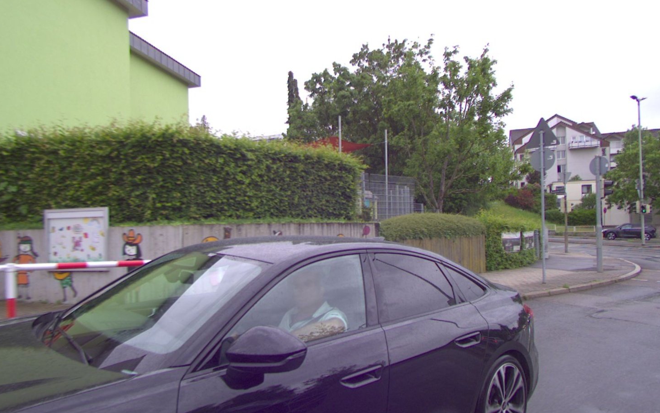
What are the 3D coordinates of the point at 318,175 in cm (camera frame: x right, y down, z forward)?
(-30, -70, 1090)

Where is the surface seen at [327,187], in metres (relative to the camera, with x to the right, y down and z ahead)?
(-0.09, -0.45, 11.35)

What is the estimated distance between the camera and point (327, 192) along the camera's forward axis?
11.3m

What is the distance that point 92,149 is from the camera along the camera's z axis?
8.52 meters

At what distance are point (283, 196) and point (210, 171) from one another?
1.91m

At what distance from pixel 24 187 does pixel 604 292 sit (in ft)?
41.6

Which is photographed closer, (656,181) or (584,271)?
(584,271)

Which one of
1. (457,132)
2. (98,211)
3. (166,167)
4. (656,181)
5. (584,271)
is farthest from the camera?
(656,181)

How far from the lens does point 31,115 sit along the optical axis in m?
14.3

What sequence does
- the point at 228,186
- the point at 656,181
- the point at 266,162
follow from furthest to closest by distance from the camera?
the point at 656,181 > the point at 266,162 > the point at 228,186

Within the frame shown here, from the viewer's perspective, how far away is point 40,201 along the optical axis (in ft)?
28.8

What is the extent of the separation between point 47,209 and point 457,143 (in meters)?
21.4

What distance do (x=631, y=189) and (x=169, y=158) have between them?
172 feet

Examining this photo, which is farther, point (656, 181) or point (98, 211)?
point (656, 181)

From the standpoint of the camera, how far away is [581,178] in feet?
248

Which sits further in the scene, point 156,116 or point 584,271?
point 584,271

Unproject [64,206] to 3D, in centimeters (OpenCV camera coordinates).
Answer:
(-524, 0, 867)

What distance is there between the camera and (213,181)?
8.90m

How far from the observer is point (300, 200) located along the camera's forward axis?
10554mm

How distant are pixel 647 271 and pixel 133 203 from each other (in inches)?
630

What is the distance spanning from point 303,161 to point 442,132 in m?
19.7

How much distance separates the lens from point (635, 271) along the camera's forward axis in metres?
14.5

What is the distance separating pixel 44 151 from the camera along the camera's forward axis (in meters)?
8.78
